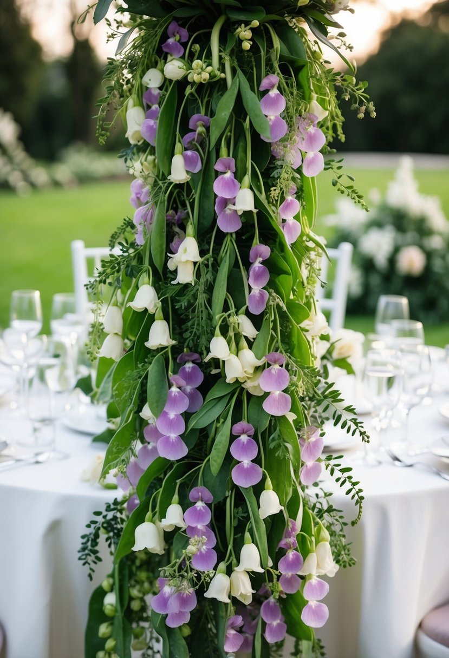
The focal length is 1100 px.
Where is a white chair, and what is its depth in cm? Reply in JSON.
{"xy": [337, 284], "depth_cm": 302.5}
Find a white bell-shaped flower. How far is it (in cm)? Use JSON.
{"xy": [134, 123], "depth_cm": 164.4}
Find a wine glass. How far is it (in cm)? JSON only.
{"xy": [50, 395], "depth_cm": 194.5}
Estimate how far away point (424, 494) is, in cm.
184.0
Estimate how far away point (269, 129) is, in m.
1.53
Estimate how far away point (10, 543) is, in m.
1.86
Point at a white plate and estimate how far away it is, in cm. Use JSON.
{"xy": [85, 420], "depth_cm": 211.4}
